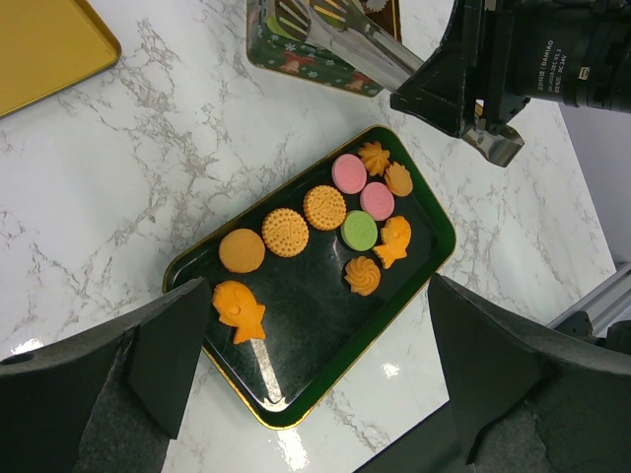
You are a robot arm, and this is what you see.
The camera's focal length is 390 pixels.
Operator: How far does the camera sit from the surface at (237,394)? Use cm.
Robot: About 32.1 cm.
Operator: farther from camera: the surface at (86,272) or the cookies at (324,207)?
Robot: The cookies at (324,207).
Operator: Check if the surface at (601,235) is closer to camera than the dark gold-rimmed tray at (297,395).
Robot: No.
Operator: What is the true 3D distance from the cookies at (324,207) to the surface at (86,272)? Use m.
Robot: About 0.222 m.
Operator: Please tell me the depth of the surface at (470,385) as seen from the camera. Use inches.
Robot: About 4.2 in.
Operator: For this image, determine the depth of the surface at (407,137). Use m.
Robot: About 0.498 m.
